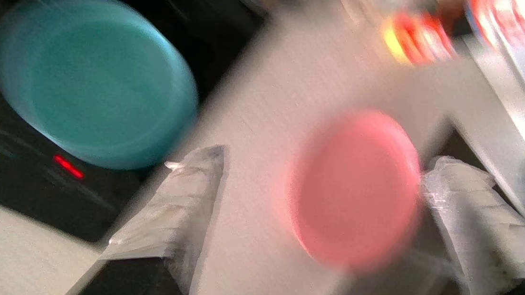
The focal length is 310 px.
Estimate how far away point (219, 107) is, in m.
0.325
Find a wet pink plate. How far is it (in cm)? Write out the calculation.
Pixel: (354, 196)
Edge pixels: (345, 268), (365, 110)
Apparent size = √((365 − 345)² + (268 − 110)²) = 159 px
Real size ≈ 21.4 cm
Depth = focal length × real size / apparent size = 310 × 21.4 / 159 = 41.7 cm
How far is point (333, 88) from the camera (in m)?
0.382
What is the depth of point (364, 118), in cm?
40.7
